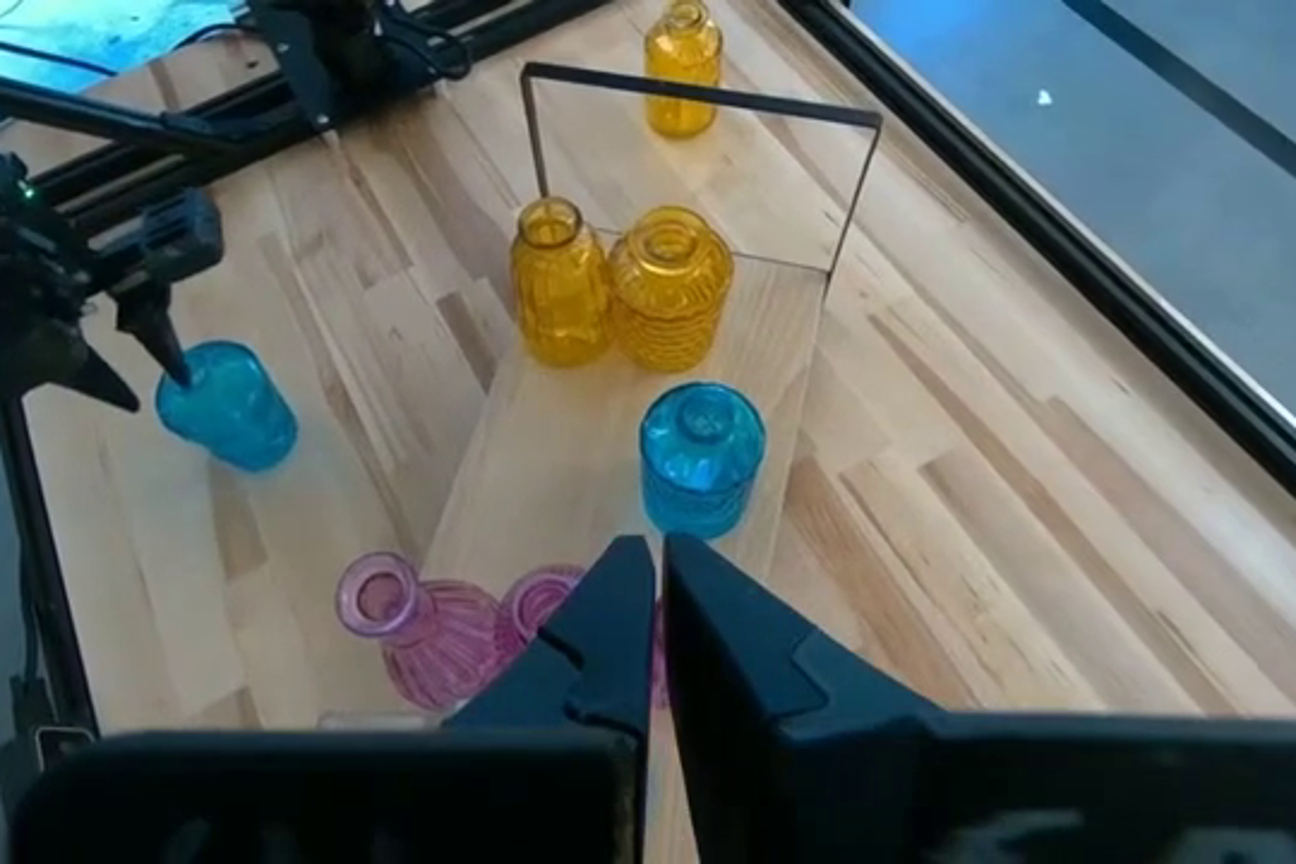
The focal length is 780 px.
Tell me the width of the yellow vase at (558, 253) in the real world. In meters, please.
I'd put it at 0.055 m.
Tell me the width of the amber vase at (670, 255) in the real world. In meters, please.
I'd put it at 0.064 m.
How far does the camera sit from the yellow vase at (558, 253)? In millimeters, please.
I'd say 434 mm.
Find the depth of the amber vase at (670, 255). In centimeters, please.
Close to 42.9 cm.
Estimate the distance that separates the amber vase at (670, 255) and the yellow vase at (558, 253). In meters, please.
Close to 0.062 m.
